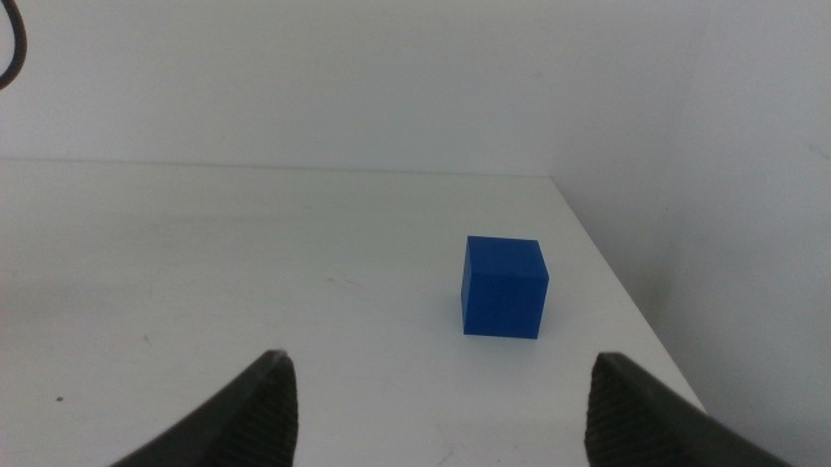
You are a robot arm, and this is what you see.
**Question:** How far is the blue cube at pixel (503, 286) from my fingertips?
**Answer:** 10.1 inches from the fingertips.

